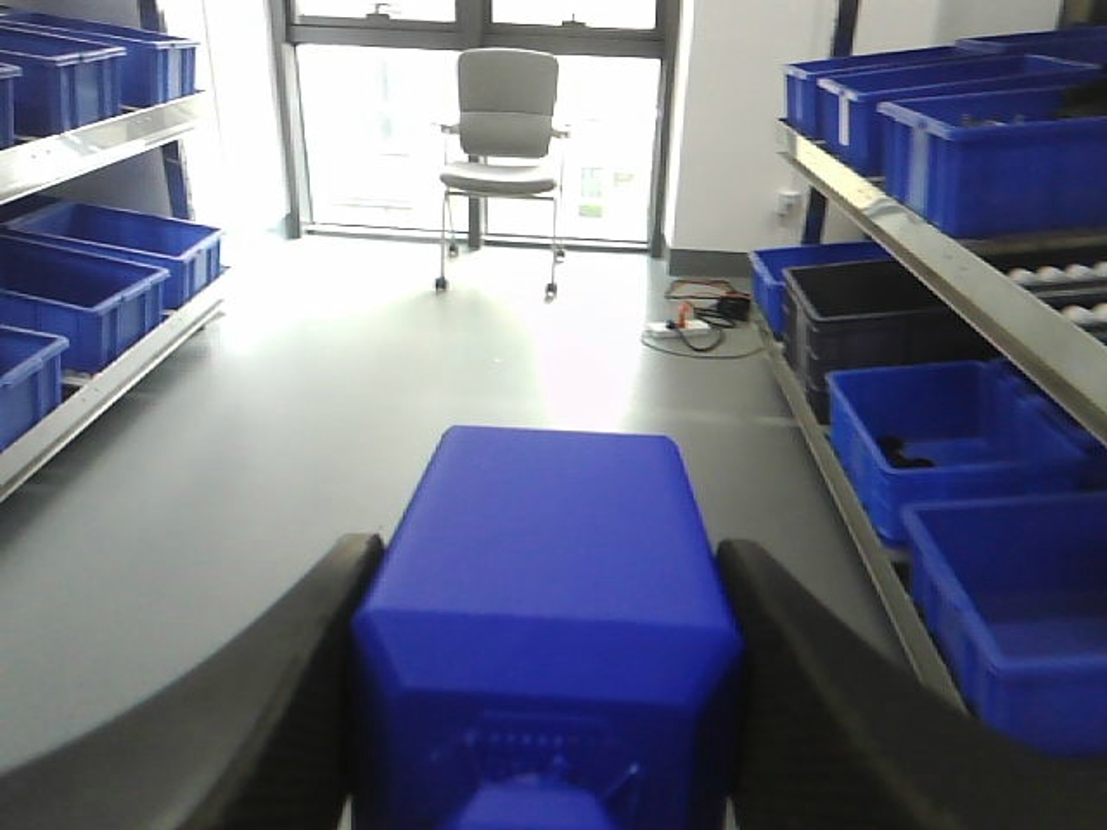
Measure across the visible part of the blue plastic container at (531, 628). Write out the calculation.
Real size ≈ 4.6 cm
Endpoints: (353, 628), (735, 628)
Size in pixels = 735 - 353 = 382 px
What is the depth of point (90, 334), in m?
2.094
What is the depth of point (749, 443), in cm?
226.2
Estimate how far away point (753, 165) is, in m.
3.429
